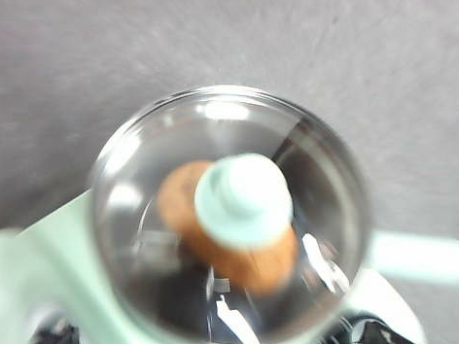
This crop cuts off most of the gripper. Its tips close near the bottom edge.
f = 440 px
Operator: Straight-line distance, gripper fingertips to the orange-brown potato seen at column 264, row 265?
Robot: Around 4.8 in to the orange-brown potato seen at column 264, row 265.
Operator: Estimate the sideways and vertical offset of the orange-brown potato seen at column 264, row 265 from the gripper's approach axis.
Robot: The alignment correction needed for the orange-brown potato seen at column 264, row 265 in the end effector's frame is 0.9 in right and 1.3 in down.
